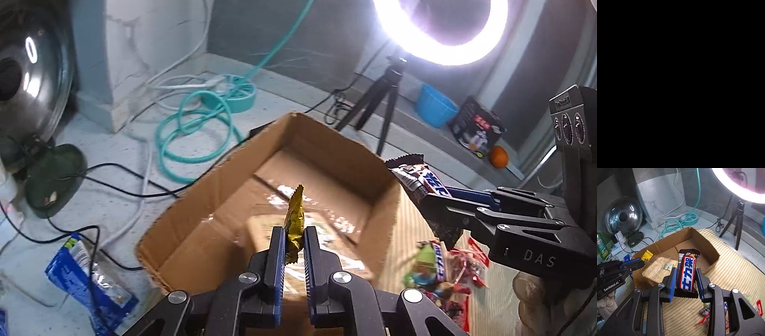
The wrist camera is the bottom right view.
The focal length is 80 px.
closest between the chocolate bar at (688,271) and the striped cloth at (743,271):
chocolate bar
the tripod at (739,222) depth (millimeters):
227
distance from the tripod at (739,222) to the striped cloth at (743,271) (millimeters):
184
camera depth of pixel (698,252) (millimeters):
134
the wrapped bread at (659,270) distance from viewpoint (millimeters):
203
